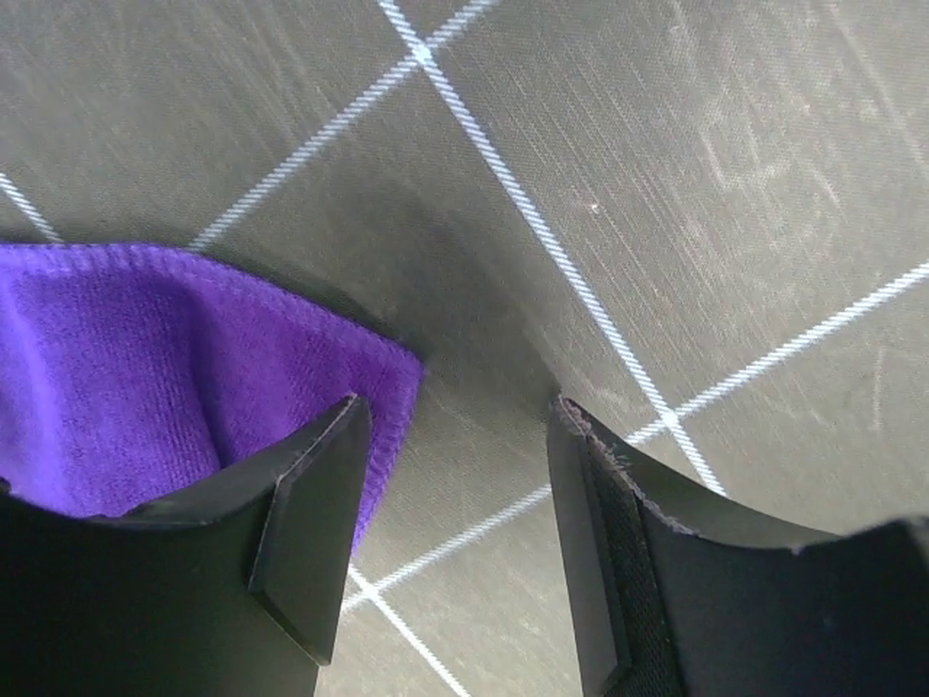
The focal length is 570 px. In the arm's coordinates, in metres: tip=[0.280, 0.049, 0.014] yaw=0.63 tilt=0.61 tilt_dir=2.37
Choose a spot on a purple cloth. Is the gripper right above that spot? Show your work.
Purple cloth: at (156, 363)
Where the gripper would land: (458, 409)
Offset right in the image ≈ -0.077 m
Offset up in the image ≈ 0.014 m
Image right, in the arm's axes = (cos(yaw), sin(yaw)) = (cos(0.63), sin(0.63)) = (0.808, 0.589)
Image up, in the arm's axes = (-sin(yaw), cos(yaw)) = (-0.589, 0.808)
Move = offset right * image right + offset up * image up = -0.077 * (0.808, 0.589) + 0.014 * (-0.589, 0.808) = (-0.070, -0.034) m
Goal = tip + move = (0.280, 0.049) + (-0.070, -0.034) = (0.210, 0.015) m
Distance to move = sqrt((-0.070)^2 + (-0.034)^2) = 0.078 m
Lined up (within 0.02 m)? 0.078 >= 0.02, so no
